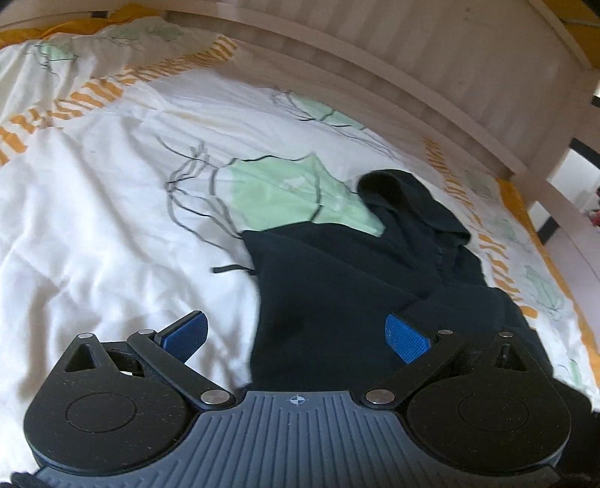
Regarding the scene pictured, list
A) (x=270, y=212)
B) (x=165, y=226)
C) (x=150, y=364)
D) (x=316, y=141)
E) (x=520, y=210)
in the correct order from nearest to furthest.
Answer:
(x=150, y=364) < (x=165, y=226) < (x=270, y=212) < (x=316, y=141) < (x=520, y=210)

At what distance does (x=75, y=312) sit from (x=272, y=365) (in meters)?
0.130

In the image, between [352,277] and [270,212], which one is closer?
[352,277]

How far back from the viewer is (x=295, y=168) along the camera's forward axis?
0.390 metres

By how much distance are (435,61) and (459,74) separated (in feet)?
0.364

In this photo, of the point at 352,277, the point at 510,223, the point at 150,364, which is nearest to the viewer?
the point at 150,364

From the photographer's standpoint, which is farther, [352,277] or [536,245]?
[536,245]

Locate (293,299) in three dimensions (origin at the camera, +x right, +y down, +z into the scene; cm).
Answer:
(-0.3, 3.3, 19.1)

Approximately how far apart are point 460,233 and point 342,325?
1.076 ft

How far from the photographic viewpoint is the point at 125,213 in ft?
0.643

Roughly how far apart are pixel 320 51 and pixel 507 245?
34.22 inches

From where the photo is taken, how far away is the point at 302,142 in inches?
16.83

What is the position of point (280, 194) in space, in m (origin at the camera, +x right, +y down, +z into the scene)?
(-0.019, -0.064, 0.305)

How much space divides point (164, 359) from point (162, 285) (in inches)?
4.20

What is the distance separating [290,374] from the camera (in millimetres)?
156

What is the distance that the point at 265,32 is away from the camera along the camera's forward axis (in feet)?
2.544

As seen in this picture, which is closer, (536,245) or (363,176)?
(363,176)

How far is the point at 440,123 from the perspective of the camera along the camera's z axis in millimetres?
912

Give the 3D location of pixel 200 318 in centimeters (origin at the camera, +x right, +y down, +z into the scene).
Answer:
(-4.4, 3.1, 12.0)

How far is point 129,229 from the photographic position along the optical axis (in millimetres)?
187

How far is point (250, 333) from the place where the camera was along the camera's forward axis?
180 mm

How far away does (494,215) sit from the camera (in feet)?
2.249

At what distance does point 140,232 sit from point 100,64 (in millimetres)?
476
